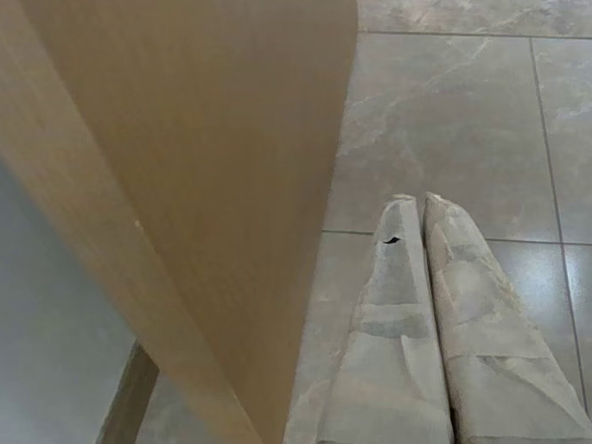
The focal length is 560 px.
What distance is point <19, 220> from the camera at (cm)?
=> 56.7 cm.
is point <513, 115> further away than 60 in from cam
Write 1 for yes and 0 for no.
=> 0
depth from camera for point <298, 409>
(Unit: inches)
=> 30.0 in.
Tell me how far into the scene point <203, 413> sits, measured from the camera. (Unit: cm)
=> 57.1 cm.
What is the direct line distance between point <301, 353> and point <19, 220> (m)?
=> 0.411 m.
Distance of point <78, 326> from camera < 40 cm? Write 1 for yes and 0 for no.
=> 0
